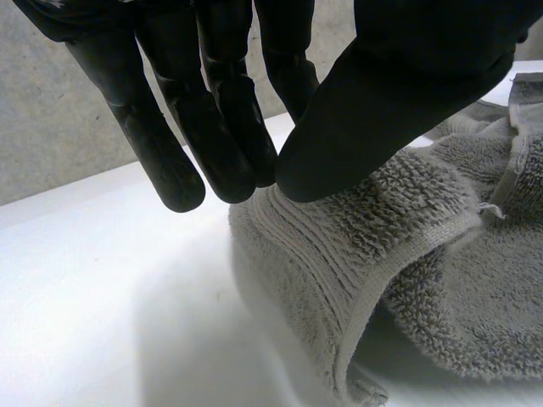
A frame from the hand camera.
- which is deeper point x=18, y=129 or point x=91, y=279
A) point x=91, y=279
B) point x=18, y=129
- B
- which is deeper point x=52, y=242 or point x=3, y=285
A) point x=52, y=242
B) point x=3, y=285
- A
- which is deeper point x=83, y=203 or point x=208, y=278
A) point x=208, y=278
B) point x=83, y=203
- B
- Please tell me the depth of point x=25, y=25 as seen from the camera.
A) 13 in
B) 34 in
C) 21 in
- C
